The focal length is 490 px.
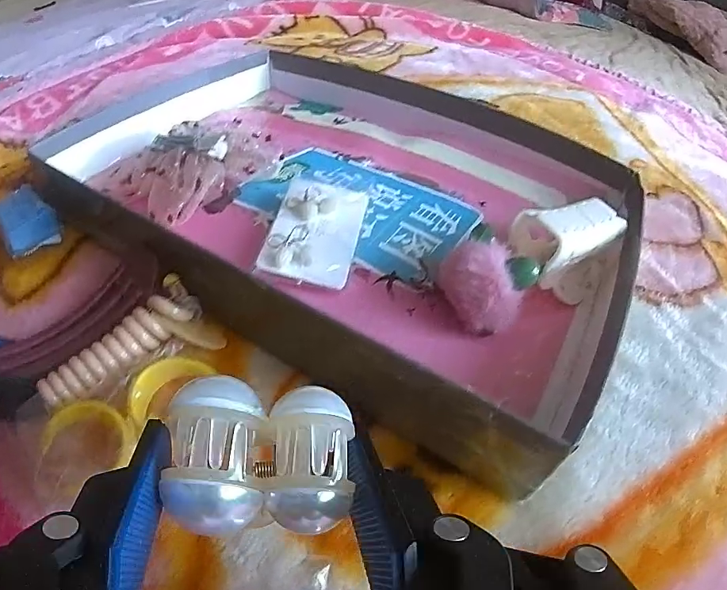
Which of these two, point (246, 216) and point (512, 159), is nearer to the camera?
point (246, 216)

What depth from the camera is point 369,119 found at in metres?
0.351

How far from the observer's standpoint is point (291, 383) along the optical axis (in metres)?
0.180

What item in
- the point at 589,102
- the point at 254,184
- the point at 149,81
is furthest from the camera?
the point at 589,102

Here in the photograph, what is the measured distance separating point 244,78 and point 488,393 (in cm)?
31.0

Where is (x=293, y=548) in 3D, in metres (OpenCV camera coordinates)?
(-0.019, 0.081, 0.140)

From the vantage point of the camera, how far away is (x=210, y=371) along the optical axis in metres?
0.171

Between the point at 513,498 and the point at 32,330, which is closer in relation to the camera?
the point at 513,498

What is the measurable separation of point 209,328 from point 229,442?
0.315ft

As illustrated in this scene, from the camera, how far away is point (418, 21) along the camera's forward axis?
1.981 ft

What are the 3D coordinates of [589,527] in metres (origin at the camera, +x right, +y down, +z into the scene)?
(0.084, 0.079, 0.145)

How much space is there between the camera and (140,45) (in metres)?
0.519

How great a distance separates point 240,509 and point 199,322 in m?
0.105

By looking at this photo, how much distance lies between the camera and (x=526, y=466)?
0.139 meters

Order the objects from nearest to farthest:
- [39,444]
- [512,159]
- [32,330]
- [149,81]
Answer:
[39,444] < [32,330] < [512,159] < [149,81]

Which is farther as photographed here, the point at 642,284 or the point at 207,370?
the point at 642,284

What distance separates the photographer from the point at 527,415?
17.9 cm

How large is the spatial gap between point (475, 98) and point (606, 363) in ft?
1.111

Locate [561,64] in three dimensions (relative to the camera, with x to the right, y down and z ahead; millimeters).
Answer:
(291, -315, 586)

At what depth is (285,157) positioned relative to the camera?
0.972 ft

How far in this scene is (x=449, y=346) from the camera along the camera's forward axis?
200 mm

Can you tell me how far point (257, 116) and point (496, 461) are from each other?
0.988 ft

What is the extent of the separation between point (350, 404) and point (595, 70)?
0.664 metres
